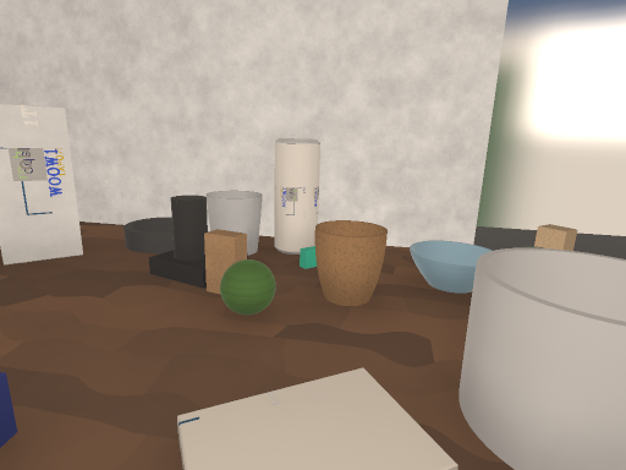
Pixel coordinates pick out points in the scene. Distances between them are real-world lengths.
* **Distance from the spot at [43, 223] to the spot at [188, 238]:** 171 millimetres
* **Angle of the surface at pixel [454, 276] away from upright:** 30°
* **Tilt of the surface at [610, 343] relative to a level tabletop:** 90°
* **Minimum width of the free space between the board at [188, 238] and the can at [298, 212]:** 62 millimetres
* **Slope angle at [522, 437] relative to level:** 89°
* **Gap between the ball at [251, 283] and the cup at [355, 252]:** 40 millimetres
